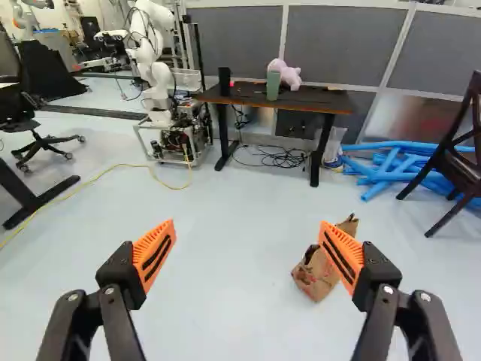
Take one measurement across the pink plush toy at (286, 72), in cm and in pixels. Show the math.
True span ≈ 28.5 cm
Opposite edges: (270, 62), (301, 82)
Span in the image = √((301 - 270)² + (82 - 62)²) = 37 px
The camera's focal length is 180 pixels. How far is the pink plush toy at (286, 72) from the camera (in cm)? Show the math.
Depth = focal length × true span / span in the image = 180 × 28.5 / 37 = 138.6 cm
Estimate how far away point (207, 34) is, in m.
1.586
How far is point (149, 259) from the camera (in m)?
0.130
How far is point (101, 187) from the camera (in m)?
1.528
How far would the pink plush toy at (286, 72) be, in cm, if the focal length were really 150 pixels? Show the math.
Depth = focal length × true span / span in the image = 150 × 28.5 / 37 = 115.5 cm
